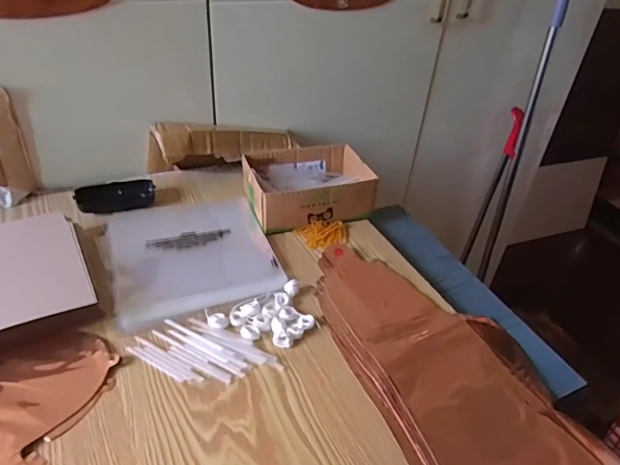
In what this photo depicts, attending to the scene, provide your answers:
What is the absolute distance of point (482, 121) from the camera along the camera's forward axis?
53.22 inches

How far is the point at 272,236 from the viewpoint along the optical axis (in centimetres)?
71.0

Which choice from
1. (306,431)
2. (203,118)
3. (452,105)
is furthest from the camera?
(452,105)

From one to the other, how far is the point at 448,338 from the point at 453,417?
0.100m

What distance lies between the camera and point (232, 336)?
0.548 metres

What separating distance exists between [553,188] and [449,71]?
99.2 centimetres

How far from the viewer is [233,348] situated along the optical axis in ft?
1.756

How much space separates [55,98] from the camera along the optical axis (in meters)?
0.702

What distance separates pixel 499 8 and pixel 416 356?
3.027 feet

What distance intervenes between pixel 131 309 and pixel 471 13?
0.856m

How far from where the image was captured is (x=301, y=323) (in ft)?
1.878

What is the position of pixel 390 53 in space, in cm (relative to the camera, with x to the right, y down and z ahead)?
(15.6, -34.5, 92.0)

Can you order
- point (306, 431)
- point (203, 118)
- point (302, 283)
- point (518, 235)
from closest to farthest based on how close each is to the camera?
point (306, 431) → point (302, 283) → point (203, 118) → point (518, 235)

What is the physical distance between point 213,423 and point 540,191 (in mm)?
1878

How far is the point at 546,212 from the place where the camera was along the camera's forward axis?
2.052 meters

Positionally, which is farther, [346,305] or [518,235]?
[518,235]

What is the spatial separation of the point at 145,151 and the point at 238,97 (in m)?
0.183

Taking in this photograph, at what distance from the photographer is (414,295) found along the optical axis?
0.635 metres

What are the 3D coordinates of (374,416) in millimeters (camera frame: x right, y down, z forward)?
(67, 189, 488)

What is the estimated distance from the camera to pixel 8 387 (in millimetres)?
484

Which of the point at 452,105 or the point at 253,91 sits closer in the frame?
the point at 253,91

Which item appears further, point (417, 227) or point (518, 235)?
point (518, 235)

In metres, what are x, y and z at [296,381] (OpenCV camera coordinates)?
(-0.014, 0.161, 0.516)
